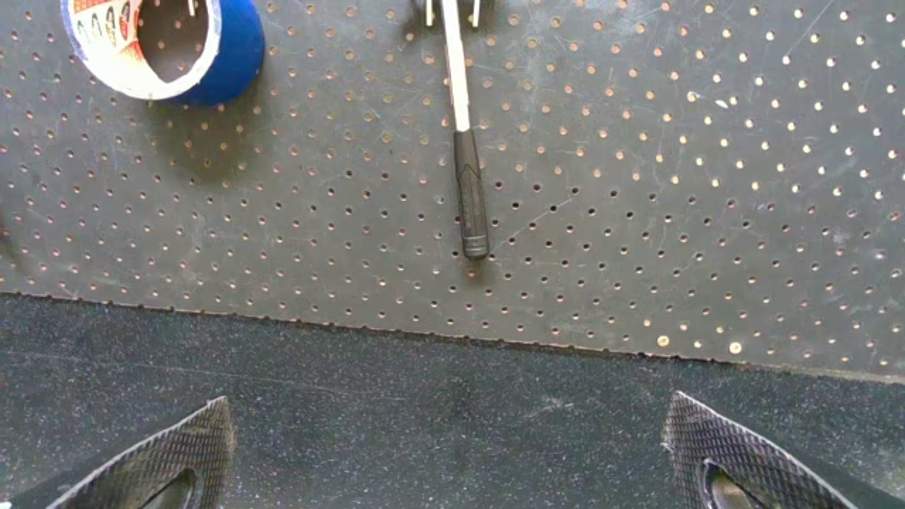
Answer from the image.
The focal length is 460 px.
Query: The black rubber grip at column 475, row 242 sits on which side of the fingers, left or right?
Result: right
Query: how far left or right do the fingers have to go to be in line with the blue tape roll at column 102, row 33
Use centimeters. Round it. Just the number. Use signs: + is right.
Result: -21
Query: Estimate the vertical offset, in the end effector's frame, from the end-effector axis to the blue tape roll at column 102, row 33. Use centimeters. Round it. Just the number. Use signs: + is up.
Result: 6
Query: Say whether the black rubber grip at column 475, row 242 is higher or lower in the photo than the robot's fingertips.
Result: Higher
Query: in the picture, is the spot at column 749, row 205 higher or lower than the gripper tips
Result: Higher
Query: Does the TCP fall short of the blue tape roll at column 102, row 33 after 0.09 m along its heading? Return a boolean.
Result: True
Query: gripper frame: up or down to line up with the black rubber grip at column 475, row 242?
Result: down
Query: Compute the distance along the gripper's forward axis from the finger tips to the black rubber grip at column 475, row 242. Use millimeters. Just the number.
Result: 212
